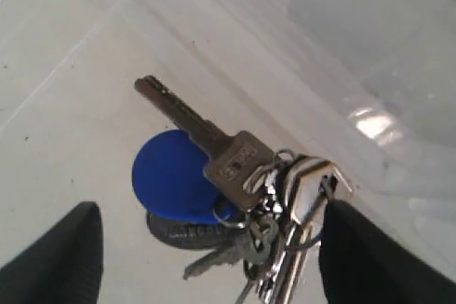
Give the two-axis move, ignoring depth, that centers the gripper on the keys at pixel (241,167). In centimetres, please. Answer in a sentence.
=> Move the gripper 0.9 centimetres right and 0.2 centimetres up.
